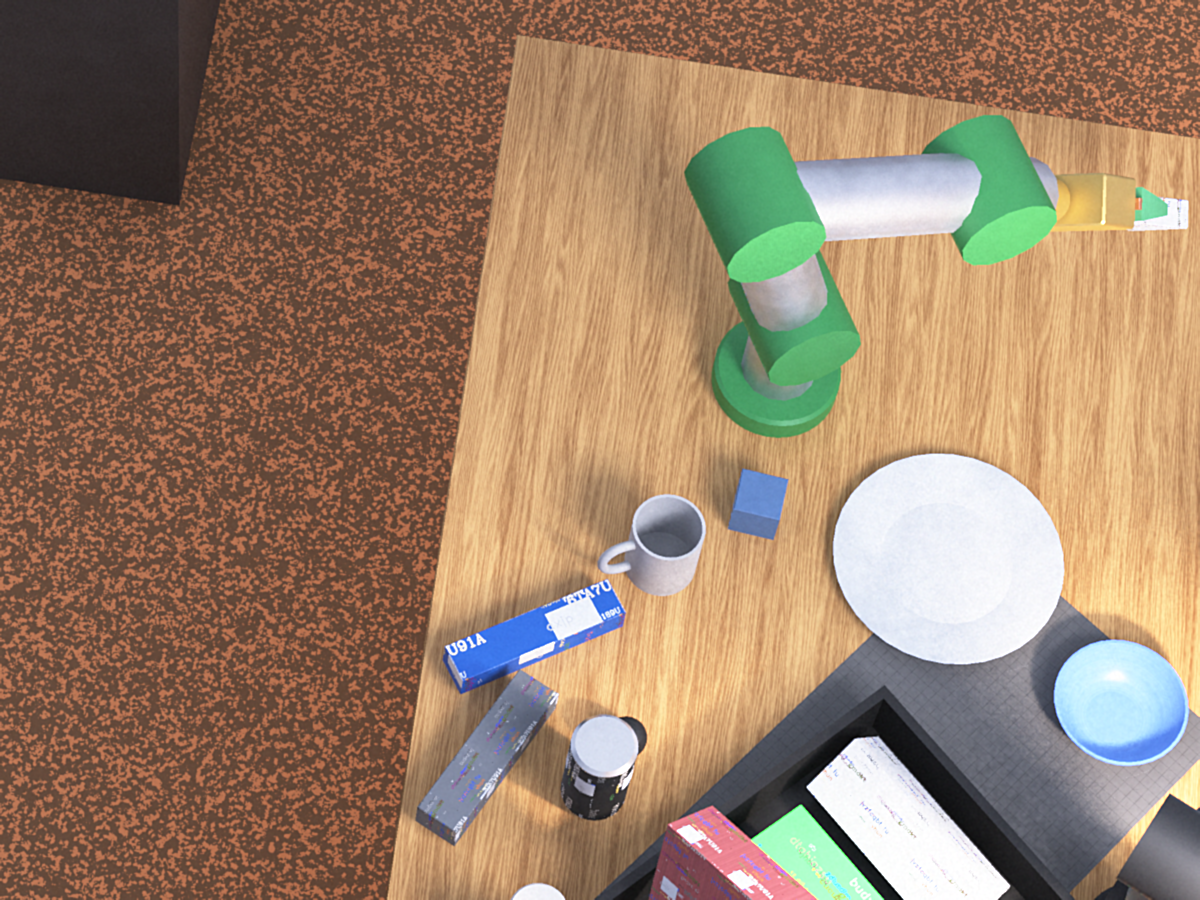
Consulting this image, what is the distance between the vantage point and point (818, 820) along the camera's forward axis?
12.306 ft

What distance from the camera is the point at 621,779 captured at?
3646 millimetres

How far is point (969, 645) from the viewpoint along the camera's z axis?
12.618 feet

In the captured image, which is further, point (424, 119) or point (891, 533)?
point (424, 119)

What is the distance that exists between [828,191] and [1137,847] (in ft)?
2.369

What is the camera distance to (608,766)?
11.899 feet

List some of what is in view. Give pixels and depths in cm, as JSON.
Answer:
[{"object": "mug", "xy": [660, 546], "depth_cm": 387.4}, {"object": "cube", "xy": [758, 504], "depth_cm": 385.7}]

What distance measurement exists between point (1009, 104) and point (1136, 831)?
5.039 feet

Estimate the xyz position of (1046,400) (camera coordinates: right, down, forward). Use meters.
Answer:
(0.477, -0.053, 4.003)

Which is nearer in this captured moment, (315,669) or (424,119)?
(315,669)

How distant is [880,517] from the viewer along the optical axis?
12.824 ft

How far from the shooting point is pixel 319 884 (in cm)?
445.2

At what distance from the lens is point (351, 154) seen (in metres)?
4.923

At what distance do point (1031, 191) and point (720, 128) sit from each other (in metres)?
0.538

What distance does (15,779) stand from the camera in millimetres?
4476

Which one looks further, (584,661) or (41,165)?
(41,165)

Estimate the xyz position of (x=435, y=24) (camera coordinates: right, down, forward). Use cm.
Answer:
(-22.1, -57.2, 503.0)

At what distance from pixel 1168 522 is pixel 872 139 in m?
0.547
